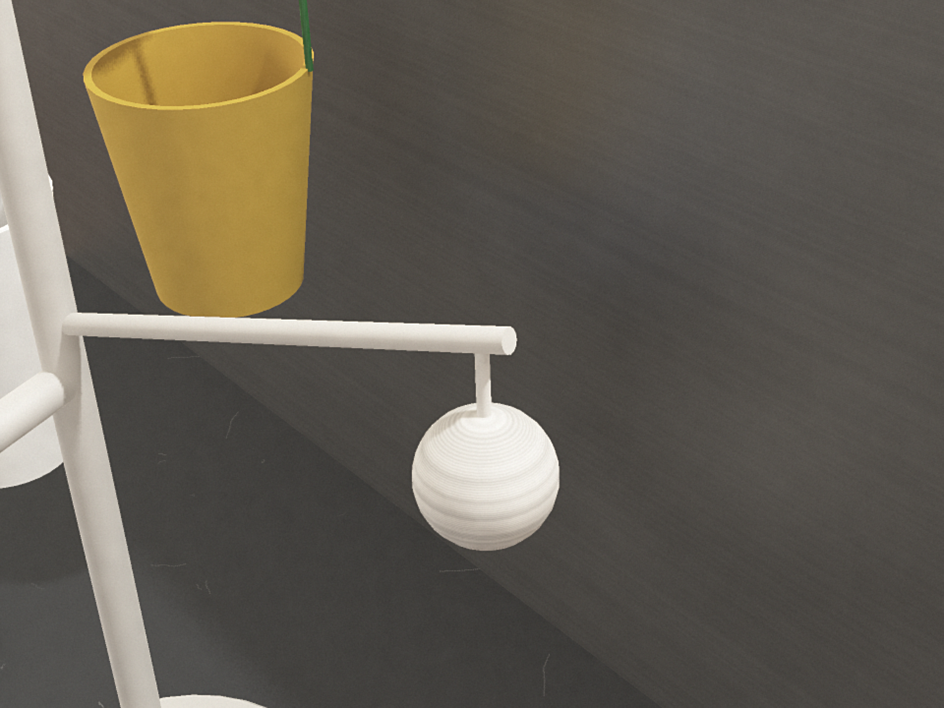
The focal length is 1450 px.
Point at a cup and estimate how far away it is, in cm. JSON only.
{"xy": [211, 159], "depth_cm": 53.0}
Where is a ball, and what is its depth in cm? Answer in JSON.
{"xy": [485, 477], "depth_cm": 37.3}
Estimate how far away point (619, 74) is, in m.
0.51
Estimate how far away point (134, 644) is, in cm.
52.5
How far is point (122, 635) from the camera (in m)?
0.52
